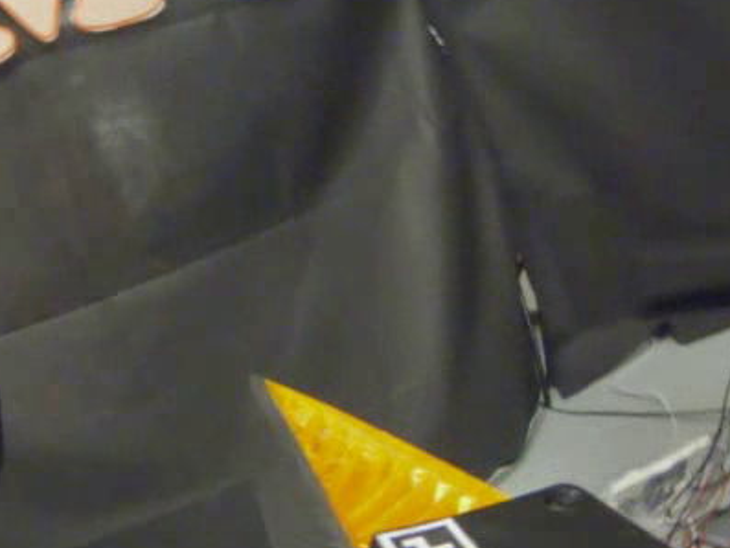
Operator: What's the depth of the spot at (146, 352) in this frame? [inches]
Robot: about 28.6 inches
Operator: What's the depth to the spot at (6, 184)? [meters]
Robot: about 0.611 meters
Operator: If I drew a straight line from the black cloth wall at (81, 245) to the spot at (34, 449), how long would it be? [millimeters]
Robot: about 305 millimeters
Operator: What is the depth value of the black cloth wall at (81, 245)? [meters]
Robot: about 0.675 meters
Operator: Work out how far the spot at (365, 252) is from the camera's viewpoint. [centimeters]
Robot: about 93.5 centimeters
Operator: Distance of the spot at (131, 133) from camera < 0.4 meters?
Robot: no
